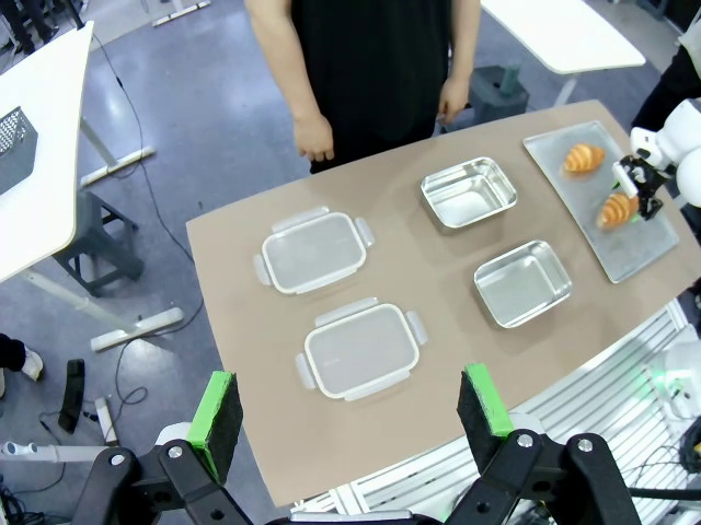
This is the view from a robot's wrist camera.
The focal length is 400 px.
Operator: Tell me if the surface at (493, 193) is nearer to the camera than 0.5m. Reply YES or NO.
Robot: NO
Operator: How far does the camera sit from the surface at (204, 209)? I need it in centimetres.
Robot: 184.1cm
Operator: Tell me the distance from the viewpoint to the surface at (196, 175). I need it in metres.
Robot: 1.914m
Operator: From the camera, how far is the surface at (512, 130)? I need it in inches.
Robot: 35.4in
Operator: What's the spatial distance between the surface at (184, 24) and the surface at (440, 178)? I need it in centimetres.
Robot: 279.7cm
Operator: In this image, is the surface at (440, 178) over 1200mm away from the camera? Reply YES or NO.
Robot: NO
